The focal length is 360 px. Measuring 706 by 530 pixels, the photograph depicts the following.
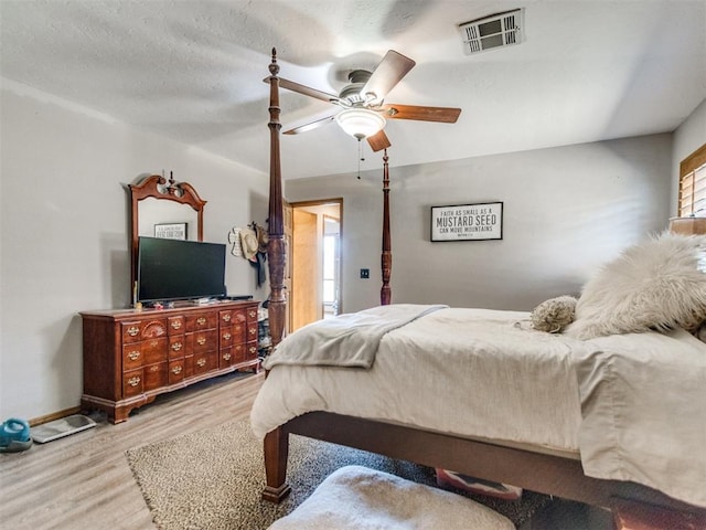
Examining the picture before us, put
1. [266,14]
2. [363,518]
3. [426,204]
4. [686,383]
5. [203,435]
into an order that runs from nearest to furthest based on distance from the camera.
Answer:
1. [686,383]
2. [363,518]
3. [266,14]
4. [203,435]
5. [426,204]

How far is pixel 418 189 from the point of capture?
14.4 ft

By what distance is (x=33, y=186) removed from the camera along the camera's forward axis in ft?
8.56

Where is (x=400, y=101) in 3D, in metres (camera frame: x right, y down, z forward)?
(0.37, -1.26, 2.74)

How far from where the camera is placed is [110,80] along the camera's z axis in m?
2.46

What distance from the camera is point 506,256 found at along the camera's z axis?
155 inches

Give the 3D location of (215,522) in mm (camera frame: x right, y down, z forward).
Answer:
(-608, 1140, 1576)

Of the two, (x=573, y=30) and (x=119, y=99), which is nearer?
(x=573, y=30)

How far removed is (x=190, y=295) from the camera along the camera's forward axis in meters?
3.49

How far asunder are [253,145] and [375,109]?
189 cm

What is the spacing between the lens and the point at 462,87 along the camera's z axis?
2.53 m

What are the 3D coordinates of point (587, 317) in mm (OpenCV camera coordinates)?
(980, 219, 1488)

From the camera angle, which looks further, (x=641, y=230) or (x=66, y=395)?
(x=641, y=230)

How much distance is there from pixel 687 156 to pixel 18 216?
5166 mm

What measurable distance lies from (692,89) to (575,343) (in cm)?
247

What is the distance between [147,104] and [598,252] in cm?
430

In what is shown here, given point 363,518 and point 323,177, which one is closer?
point 363,518

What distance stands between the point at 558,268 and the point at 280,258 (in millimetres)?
3157

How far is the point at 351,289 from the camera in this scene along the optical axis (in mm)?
4738

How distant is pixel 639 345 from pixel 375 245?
11.6ft

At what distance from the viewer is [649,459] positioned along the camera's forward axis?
1077 mm

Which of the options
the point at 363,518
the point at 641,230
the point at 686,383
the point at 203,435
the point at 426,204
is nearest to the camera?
the point at 686,383

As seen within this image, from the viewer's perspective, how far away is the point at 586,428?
3.76 ft
